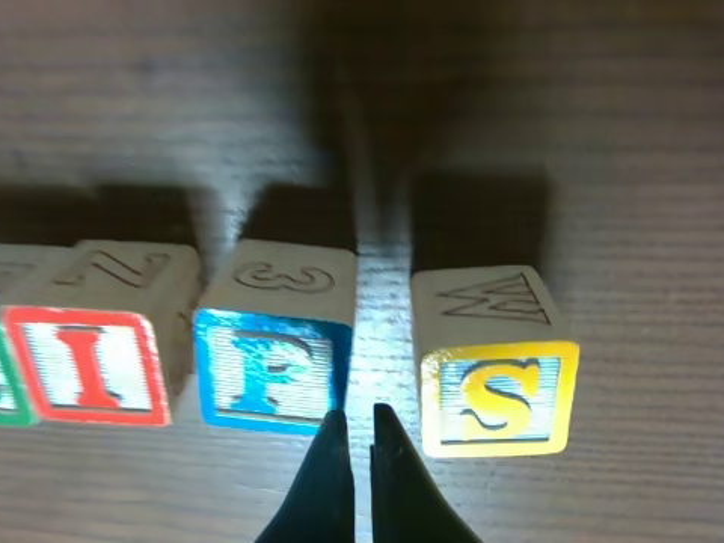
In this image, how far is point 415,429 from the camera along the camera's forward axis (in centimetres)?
14.1

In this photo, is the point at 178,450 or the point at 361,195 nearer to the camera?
the point at 361,195

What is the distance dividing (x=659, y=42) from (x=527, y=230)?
0.143ft

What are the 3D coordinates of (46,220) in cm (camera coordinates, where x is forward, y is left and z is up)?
(11.5, 7.6, 1.2)

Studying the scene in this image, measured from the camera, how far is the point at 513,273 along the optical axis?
114 millimetres

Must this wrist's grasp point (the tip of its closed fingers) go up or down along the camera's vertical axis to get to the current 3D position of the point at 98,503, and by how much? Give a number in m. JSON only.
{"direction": "down", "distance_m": 0.045}

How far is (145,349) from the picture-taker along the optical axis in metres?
0.094

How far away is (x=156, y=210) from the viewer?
0.113 metres

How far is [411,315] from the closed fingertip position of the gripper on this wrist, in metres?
0.041

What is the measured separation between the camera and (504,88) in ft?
0.325

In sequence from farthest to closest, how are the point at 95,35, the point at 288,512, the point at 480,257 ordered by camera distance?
the point at 480,257 → the point at 95,35 → the point at 288,512

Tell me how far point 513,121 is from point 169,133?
0.240 feet

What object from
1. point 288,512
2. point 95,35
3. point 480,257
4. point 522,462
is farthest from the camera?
point 522,462

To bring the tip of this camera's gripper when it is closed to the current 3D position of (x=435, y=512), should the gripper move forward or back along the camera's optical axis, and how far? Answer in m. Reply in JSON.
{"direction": "back", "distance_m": 0.036}

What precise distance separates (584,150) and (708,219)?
0.034 meters

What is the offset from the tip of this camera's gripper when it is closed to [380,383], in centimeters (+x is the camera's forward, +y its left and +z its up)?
(4.0, -0.8, 0.4)

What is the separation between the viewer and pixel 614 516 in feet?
0.518

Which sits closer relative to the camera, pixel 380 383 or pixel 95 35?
pixel 95 35

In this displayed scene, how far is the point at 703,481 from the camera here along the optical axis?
149 mm

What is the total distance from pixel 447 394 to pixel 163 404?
59 millimetres

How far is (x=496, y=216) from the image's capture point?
112 mm

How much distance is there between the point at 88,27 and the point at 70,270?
5.0 cm

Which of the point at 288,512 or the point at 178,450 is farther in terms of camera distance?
the point at 178,450

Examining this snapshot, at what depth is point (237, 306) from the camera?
3.56 inches

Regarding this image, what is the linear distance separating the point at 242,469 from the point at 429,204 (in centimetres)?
10.3

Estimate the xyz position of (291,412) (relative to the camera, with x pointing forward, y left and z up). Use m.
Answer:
(0.098, 0.014, -0.028)

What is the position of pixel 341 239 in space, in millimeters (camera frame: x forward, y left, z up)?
(115, 5, 8)
